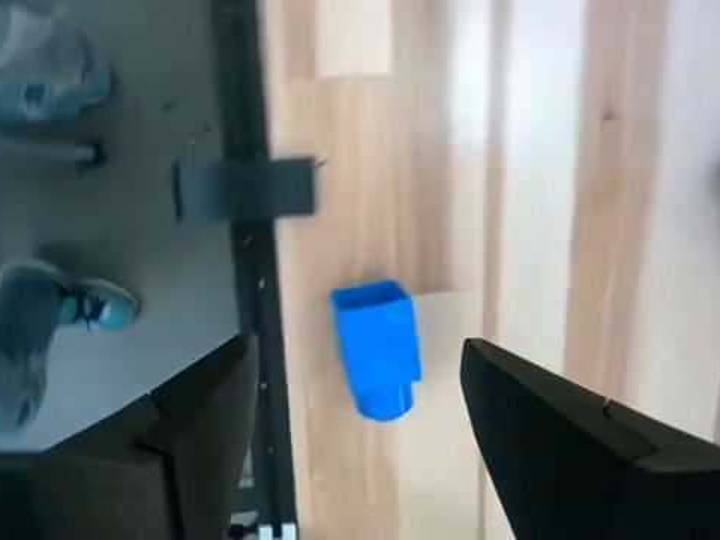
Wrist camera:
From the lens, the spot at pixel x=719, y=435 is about 28.6 cm away.
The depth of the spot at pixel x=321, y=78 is 20.8 cm.
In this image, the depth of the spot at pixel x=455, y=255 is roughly 23.6 cm.
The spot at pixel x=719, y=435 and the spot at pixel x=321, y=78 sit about 28.6 cm from each other.
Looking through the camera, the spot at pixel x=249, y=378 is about 9.3 cm away.
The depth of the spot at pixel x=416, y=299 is 23.7 cm.
